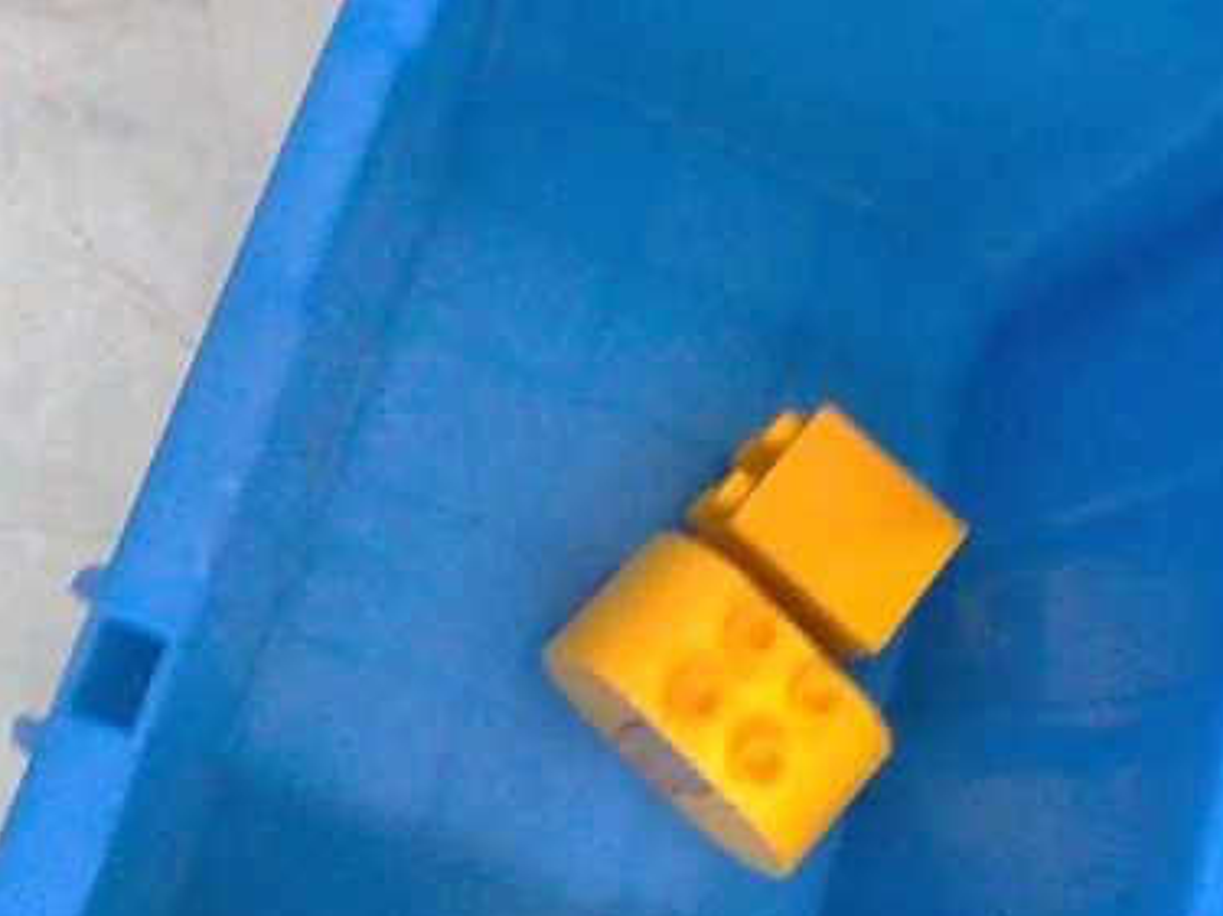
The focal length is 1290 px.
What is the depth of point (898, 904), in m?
0.243
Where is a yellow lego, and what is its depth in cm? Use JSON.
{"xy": [679, 663], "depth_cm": 22.9}
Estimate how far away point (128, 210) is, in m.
0.255
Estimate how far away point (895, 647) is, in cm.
27.4
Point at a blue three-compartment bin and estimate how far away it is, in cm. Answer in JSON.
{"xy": [1211, 229], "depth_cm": 21.9}
